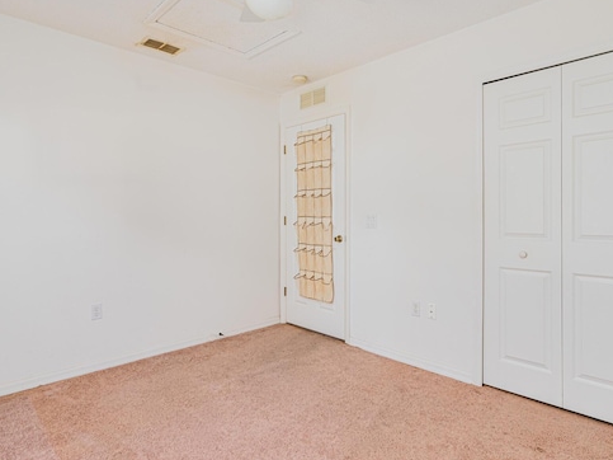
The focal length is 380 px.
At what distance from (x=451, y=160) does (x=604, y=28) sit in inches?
42.3

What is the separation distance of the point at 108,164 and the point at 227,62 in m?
1.29

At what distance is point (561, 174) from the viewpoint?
2.25m

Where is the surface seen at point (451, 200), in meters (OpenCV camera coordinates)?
(1.04, -0.22, 2.73)

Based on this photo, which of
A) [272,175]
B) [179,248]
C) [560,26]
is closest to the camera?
[560,26]

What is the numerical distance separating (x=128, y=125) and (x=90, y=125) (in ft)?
0.91

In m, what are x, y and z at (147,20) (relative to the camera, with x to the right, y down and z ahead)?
(-1.05, -1.39, 2.48)

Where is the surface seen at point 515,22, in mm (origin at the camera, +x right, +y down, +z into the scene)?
(1336, -1326, 2399)

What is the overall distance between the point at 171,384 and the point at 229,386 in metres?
0.41

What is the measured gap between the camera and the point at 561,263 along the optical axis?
89.5 inches

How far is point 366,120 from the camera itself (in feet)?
10.7

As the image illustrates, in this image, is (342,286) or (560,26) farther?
(342,286)

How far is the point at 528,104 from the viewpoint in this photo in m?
2.37

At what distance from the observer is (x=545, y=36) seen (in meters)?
2.29

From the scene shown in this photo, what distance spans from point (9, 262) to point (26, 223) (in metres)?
0.28

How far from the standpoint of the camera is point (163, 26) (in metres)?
2.55

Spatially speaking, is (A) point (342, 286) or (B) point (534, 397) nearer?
(B) point (534, 397)

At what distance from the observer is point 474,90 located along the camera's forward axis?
2591 millimetres

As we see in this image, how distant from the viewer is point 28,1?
2.29 meters

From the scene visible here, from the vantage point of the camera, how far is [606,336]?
2.12 meters

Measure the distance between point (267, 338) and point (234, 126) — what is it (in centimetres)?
208

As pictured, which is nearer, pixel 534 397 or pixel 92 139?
pixel 534 397

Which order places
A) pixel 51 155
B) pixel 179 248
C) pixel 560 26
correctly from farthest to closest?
pixel 179 248
pixel 51 155
pixel 560 26
